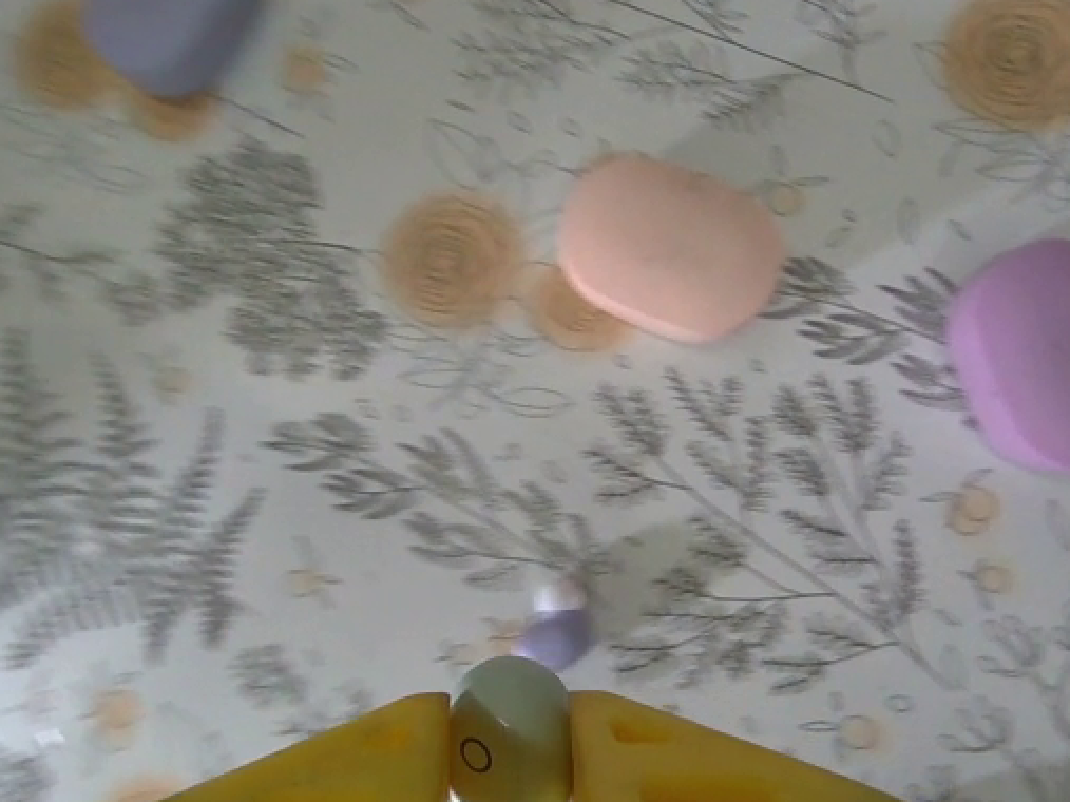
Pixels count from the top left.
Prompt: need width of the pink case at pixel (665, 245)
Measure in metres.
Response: The estimated width of the pink case at pixel (665, 245) is 0.058 meters.

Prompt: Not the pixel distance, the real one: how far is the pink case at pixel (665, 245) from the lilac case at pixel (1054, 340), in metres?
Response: The lilac case at pixel (1054, 340) lies at a distance from the pink case at pixel (665, 245) of about 0.096 meters.

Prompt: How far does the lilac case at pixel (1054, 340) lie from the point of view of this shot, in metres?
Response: The distance between the lens and the lilac case at pixel (1054, 340) is 0.198 meters.

